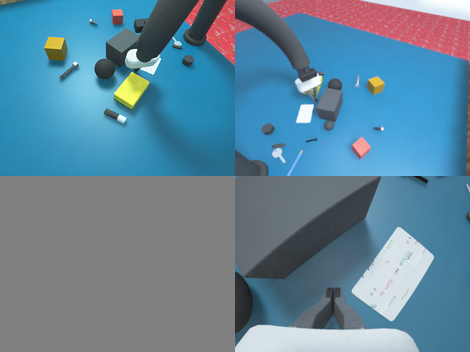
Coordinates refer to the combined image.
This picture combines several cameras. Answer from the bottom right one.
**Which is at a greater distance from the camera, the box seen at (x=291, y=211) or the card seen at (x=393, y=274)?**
The card

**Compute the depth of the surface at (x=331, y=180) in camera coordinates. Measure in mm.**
Approx. 88 mm

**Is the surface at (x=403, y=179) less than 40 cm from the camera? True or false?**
True

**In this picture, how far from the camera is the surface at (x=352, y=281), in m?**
Approx. 0.158 m

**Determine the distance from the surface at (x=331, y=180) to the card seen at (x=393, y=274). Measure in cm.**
Approx. 10.9 cm

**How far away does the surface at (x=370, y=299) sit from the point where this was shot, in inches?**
Approx. 6.2 in

